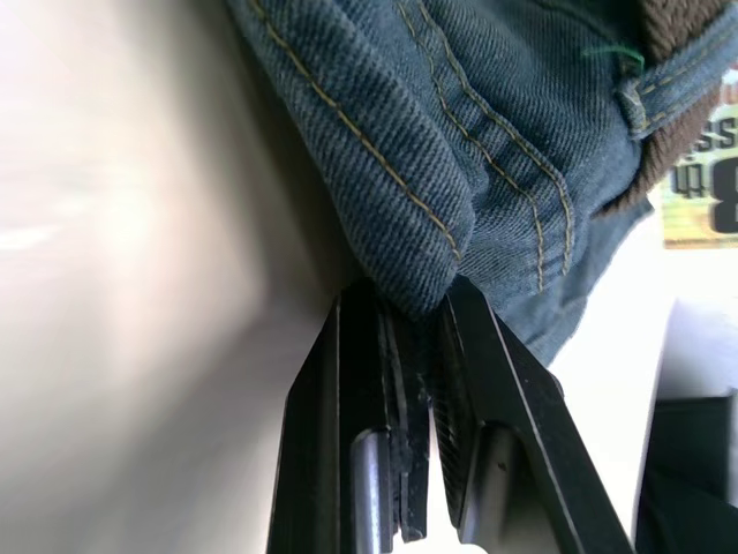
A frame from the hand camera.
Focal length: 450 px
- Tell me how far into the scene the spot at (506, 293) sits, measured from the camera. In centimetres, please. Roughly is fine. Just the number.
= 11
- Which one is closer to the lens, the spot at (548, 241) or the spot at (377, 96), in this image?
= spot at (377, 96)
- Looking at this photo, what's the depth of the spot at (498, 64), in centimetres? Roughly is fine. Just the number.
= 10
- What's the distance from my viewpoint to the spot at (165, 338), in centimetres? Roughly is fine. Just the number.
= 7
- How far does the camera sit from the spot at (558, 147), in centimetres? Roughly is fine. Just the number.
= 10
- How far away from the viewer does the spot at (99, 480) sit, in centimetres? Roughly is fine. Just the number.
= 6
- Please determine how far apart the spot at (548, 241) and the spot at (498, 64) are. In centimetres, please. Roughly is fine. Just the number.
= 4
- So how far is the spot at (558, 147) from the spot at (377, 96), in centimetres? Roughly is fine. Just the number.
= 5
